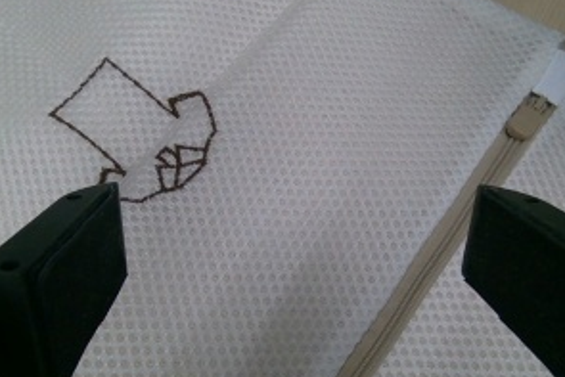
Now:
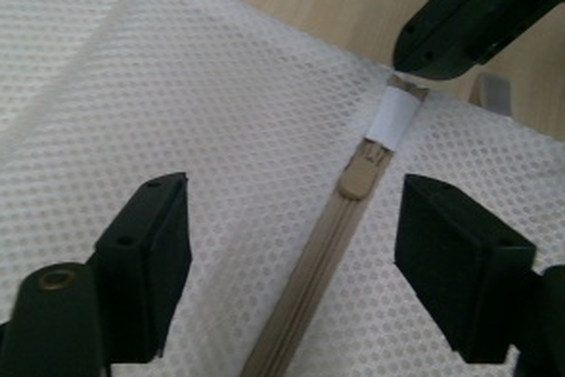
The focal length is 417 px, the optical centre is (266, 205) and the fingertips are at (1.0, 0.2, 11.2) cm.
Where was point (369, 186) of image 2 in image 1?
[533, 130]
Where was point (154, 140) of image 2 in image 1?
[349, 71]
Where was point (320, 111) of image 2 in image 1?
[494, 65]
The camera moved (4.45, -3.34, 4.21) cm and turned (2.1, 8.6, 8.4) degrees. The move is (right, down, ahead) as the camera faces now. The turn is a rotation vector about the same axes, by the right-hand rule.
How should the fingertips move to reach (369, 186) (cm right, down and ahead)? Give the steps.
Same point in image 1: (533, 130)
Lens distortion: small
Corrected for the turn = (533, 130) rotated by (-2.1, -8.6, -8.4) degrees = (439, 120)
Shift in x = 439 - 369 = 70 px
Pixels from centre = 439 - 266 = 173 px
Depth = (focal length * move right - pixels from centre * move ahead) / shift = (417 * 4.45 - 173 * 4.21) / 70 = (1855.65 - 728.33) / 70 = 1127.32 / 70 = 16.1 cm
Right of the camera = (x - centre x) * depth / focal length = (369 - 266) * 16.1 / 417 = 4.0 cm
Down from the camera = (y - centre y) * depth / focal length = (186 - 205) * 16.1 / 417 = -0.7 cm
Offset = (right, down, depth) - fingertips = (4.0, -0.7, 16.1) - (1.0, 0.2, 11.2) = (3.0, -0.9, 4.9) cm
If I closed now, would that point be between the fingertips? no
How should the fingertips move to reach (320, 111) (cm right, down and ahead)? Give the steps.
Same point in image 1: (494, 65)
Lens distortion: small
Corrected for the turn = (494, 65) rotated by (-2.1, -8.6, -8.4) degrees = (397, 65)
Shift in x = 397 - 320 = 77 px
Pixels from centre = 397 - 266 = 131 px
Depth = (focal length * move right - pixels from centre * move ahead) / shift = (417 * 4.45 - 131 * 4.21) / 77 = (1855.65 - 551.51) / 77 = 1304.14 / 77 = 16.9 cm
Right of the camera = (x - centre x) * depth / focal length = (320 - 266) * 16.9 / 417 = 2.2 cm
Down from the camera = (y - centre y) * depth / focal length = (111 - 205) * 16.9 / 417 = -3.8 cm
Offset = (right, down, depth) - fingertips = (2.2, -3.8, 16.9) - (1.0, 0.2, 11.2) = (1.2, -4.0, 5.7) cm
If I closed now, would that point be between the fingertips? no
